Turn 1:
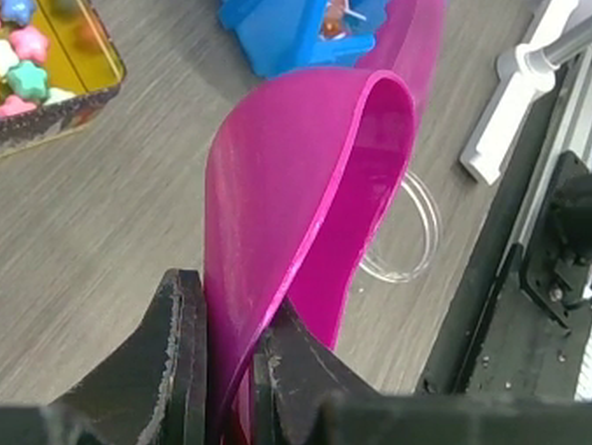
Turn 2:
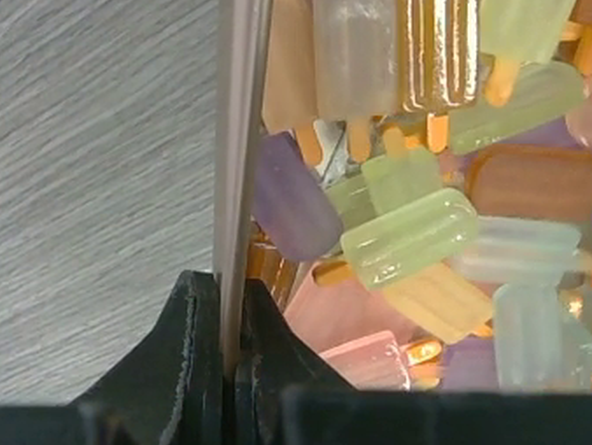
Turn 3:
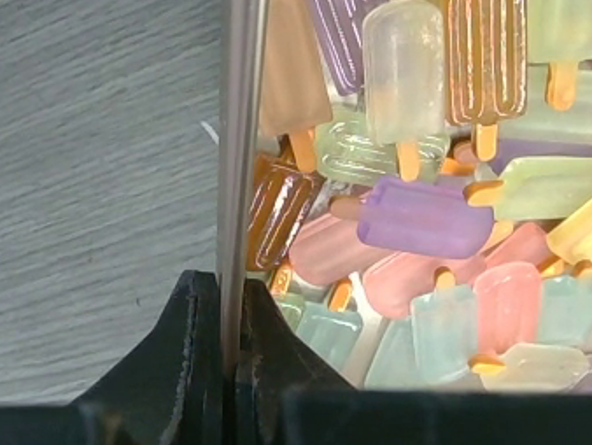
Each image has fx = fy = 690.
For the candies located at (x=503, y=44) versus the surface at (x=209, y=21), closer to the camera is the candies located at (x=503, y=44).
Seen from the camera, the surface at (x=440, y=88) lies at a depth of 15.0 cm.
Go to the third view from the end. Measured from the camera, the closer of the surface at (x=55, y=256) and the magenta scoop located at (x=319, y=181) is the magenta scoop located at (x=319, y=181).
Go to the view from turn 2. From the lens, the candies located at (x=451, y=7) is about 13.8 cm away.
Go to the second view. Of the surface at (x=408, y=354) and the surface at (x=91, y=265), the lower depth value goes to the surface at (x=408, y=354).
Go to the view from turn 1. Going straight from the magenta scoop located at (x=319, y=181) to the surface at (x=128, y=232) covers 29.8 cm.
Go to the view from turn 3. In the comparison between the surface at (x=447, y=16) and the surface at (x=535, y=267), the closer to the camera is the surface at (x=447, y=16).
